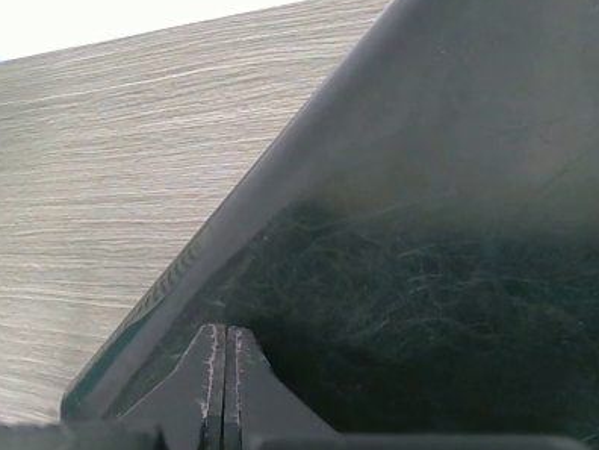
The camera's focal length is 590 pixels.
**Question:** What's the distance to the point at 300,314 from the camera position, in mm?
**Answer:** 140 millimeters.

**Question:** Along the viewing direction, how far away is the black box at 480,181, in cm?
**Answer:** 13.0 centimeters.

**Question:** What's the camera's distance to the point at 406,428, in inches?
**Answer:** 4.9 inches.

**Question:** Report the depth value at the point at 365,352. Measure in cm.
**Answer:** 13.2 centimeters.

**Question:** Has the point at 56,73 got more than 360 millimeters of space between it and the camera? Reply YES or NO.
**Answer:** YES.

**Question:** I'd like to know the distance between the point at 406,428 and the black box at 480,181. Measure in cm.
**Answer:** 5.4 centimeters.

